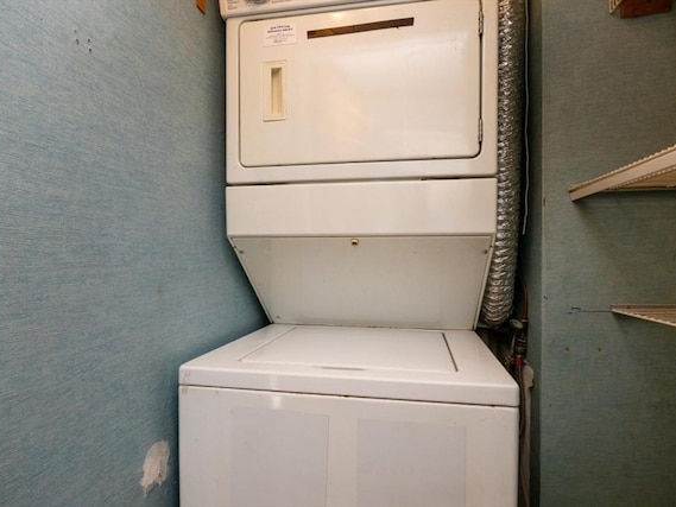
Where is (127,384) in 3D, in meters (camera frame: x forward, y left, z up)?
(0.81, 0.49, -0.31)

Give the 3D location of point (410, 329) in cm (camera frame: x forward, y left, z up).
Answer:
(122, -27, -28)

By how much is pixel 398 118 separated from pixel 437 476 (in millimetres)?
935

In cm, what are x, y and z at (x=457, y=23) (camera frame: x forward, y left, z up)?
(95, -35, 67)

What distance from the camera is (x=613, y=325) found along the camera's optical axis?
0.96 meters

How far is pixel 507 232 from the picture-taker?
1.06m

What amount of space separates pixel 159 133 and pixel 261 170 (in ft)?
0.97

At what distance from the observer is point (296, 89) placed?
3.46 feet

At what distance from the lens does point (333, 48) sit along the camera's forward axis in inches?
40.6

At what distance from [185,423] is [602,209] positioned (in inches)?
51.5

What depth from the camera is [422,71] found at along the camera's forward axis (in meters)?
0.97

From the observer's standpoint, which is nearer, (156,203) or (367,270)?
(156,203)

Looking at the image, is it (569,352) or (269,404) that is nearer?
(269,404)

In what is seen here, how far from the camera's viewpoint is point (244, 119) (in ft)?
3.62

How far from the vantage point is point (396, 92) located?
991 mm

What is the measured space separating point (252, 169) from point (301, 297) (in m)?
0.48

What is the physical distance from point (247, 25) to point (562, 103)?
3.37 ft

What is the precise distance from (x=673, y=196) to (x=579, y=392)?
0.63m

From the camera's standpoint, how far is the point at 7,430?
578 millimetres

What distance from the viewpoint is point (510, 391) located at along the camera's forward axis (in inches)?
27.8
